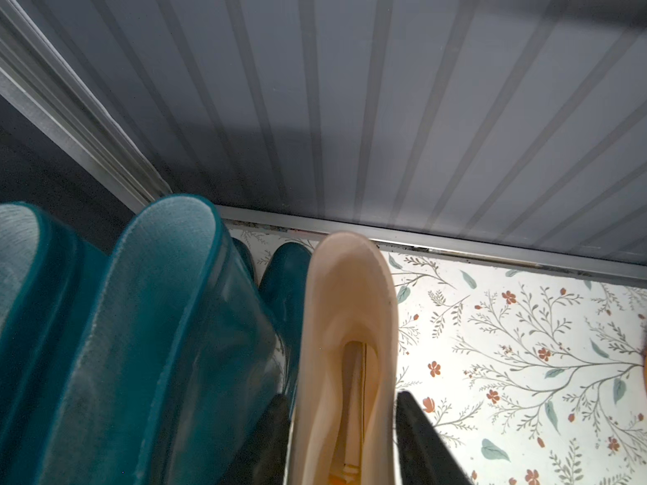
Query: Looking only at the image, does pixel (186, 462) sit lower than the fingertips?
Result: Yes.
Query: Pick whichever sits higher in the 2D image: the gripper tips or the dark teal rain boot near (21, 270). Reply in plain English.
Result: In the 2D image, the dark teal rain boot near (21, 270) appears higher than the gripper tips.
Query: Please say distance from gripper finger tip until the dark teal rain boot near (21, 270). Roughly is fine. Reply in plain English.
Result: 5 inches from the fingertips.
